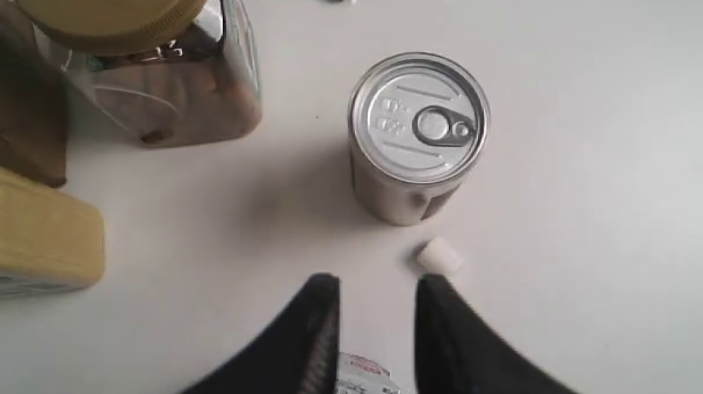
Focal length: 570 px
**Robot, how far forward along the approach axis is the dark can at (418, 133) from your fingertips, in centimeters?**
approx. 18.1 centimeters

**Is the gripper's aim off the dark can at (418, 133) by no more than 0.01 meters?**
no

